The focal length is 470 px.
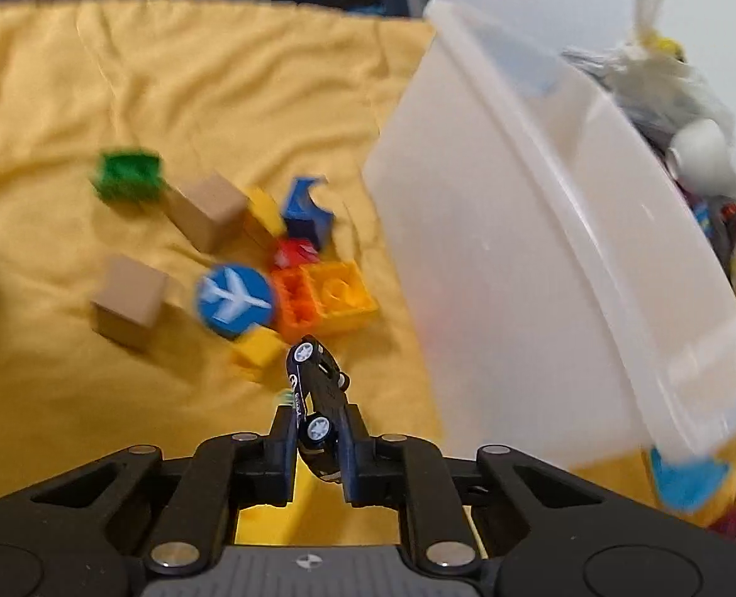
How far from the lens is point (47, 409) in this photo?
0.17 m

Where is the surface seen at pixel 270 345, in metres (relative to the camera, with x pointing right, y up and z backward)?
(-0.045, -0.022, -0.213)

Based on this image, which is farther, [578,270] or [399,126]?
[399,126]

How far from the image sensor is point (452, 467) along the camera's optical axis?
3.49 inches

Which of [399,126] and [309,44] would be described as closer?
[399,126]

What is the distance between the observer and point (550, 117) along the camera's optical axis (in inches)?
13.27

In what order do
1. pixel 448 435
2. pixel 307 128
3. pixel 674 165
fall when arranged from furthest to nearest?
pixel 674 165, pixel 307 128, pixel 448 435

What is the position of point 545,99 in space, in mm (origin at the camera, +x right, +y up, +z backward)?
(140, 153, -322)

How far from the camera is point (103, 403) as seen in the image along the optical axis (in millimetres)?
188

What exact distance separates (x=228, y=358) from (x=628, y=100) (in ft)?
2.00

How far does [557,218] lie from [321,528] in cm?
17.1

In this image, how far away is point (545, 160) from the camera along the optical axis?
195mm

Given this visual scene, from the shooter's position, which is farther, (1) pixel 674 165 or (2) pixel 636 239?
(1) pixel 674 165

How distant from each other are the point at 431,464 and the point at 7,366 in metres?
0.20

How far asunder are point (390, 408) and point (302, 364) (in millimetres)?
130

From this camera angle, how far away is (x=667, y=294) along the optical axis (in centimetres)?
28.3

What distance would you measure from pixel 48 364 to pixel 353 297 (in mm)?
161

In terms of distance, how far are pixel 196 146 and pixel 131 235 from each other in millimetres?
87

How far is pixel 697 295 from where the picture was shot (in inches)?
10.40

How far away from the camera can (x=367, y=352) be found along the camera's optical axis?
261 mm

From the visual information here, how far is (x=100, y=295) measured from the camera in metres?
0.19

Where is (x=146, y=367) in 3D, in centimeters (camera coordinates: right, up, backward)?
(-10.6, -3.3, -20.5)

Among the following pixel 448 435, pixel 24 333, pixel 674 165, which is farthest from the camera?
pixel 674 165
